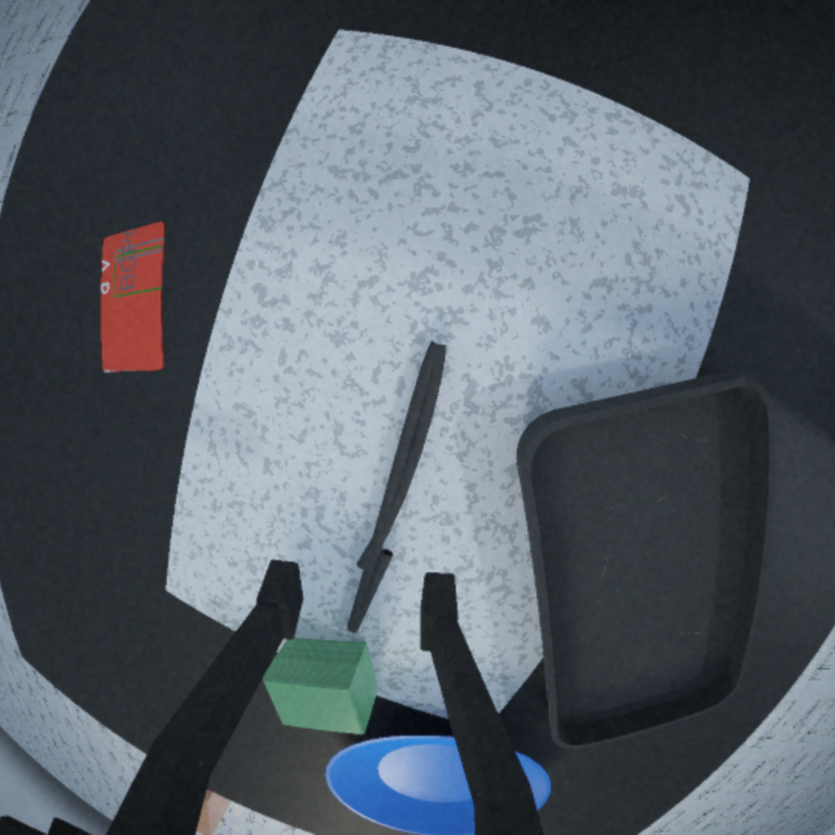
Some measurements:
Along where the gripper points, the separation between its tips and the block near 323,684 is 1.4 cm.
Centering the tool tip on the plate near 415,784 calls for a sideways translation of 2.3 cm right.
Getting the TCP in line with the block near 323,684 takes 2.7 cm left and 9.8 cm down.
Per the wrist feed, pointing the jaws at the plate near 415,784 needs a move down.
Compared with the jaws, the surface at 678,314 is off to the right.
